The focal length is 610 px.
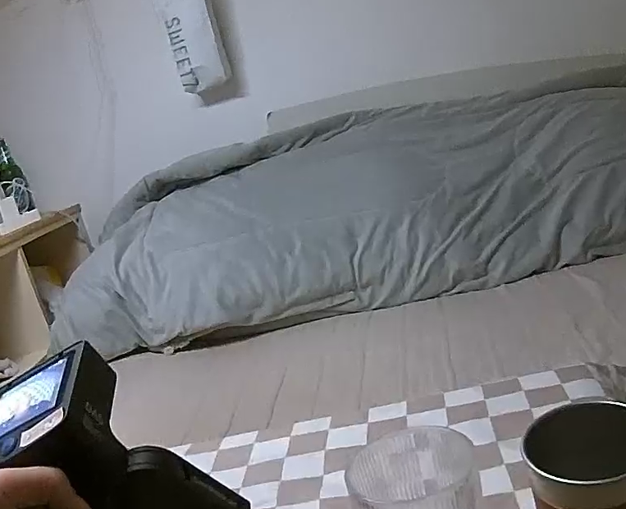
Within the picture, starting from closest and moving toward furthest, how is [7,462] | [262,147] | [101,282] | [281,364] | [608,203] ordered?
[7,462] < [281,364] < [608,203] < [101,282] < [262,147]

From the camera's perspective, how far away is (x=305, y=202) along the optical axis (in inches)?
49.87

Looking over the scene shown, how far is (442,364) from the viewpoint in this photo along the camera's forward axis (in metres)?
0.868

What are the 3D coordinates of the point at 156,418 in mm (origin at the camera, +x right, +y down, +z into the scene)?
(-254, 258, 934)

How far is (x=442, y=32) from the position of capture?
1.457 metres

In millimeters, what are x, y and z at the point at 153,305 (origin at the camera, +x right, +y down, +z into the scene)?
(-322, 98, 1205)

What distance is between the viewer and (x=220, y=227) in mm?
1266

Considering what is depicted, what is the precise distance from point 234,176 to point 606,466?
1192 millimetres

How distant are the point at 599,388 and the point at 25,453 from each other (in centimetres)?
50.4

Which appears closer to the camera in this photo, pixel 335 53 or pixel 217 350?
pixel 217 350

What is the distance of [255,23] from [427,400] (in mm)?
1183

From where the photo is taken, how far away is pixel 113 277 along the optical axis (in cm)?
123.8

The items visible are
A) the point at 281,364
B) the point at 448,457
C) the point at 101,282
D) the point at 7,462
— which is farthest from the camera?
the point at 101,282

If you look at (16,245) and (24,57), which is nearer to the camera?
(16,245)

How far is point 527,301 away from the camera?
100.9cm

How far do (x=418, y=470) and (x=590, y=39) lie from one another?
1463mm

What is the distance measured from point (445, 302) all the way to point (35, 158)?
1.194 m

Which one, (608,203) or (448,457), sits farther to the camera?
(608,203)

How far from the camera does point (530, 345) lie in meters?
0.852

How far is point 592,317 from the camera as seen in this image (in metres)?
0.881

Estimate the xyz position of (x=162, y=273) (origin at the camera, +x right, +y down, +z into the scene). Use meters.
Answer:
(-0.305, 0.034, 1.222)

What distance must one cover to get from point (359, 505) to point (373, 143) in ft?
3.767

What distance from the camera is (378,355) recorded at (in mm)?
955
